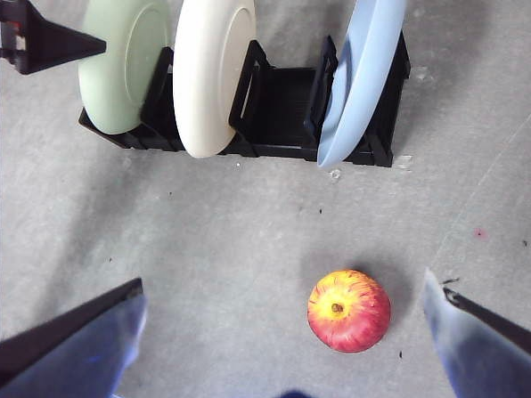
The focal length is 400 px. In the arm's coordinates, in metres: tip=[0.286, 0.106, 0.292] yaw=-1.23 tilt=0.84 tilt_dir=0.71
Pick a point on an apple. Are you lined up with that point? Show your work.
Apple: at (349, 304)
Where the gripper would land if it went straight down: (398, 348)
Error right in the picture ≈ -0.028 m
Error up in the picture ≈ 0.031 m
Picture right, in the arm's axes = (cos(yaw), sin(yaw)) = (cos(-1.23), sin(-1.23)) = (0.334, -0.942)
Picture up, in the arm's axes = (-sin(yaw), cos(yaw)) = (0.942, 0.334)
Move = error right * picture right + error up * picture up = -0.028 * (0.334, -0.942) + 0.031 * (0.942, 0.334) = (0.020, 0.037) m
Goal = tip + move = (0.286, 0.106) + (0.020, 0.037) = (0.306, 0.143) m
Distance to move = sqrt(0.020^2 + 0.037^2) = 0.042 m
Lined up (within 0.02 m)? 0.042 >= 0.02, so no
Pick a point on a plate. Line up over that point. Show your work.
Plate: at (116, 76)
Where the gripper would land if it went straight down: (398, 348)
Error right in the picture ≈ -0.234 m
Error up in the picture ≈ 0.256 m
Picture right, in the arm's axes = (cos(yaw), sin(yaw)) = (cos(-1.23), sin(-1.23)) = (0.334, -0.942)
Picture up, in the arm's axes = (-sin(yaw), cos(yaw)) = (0.942, 0.334)
Move = error right * picture right + error up * picture up = -0.234 * (0.334, -0.942) + 0.256 * (0.942, 0.334) = (0.163, 0.306) m
Goal = tip + move = (0.286, 0.106) + (0.163, 0.306) = (0.449, 0.412) m
Distance to move = sqrt(0.163^2 + 0.306^2) = 0.347 m
Lined up already (within 0.02 m)? 0.347 >= 0.02, so no
